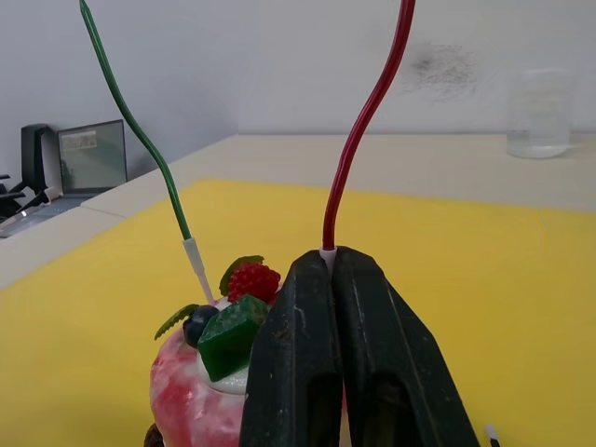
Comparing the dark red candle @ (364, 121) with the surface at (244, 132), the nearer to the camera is the dark red candle @ (364, 121).
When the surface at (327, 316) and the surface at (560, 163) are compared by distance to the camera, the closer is the surface at (327, 316).
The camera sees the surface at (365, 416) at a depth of 62 millimetres.
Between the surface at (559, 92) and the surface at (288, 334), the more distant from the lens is the surface at (559, 92).
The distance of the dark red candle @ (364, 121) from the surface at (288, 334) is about 55 millimetres.
